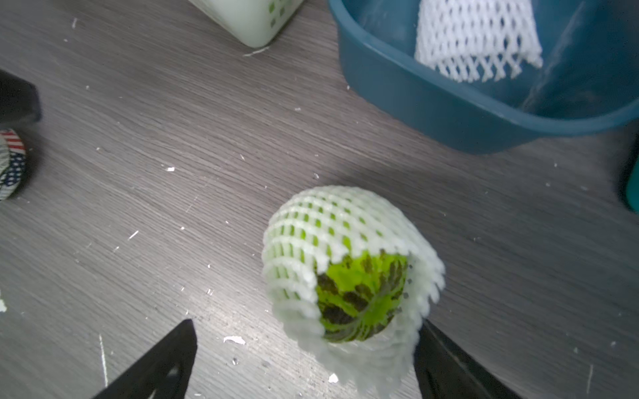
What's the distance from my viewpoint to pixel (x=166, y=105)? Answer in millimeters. About 193 mm.
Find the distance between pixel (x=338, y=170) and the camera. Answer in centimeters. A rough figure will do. About 17 cm.
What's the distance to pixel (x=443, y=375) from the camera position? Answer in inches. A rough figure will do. About 3 in.
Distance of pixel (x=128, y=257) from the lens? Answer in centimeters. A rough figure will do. About 18 cm.
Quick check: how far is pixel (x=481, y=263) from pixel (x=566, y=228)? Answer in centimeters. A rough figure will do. About 6 cm.
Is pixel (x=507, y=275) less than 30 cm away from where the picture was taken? Yes.
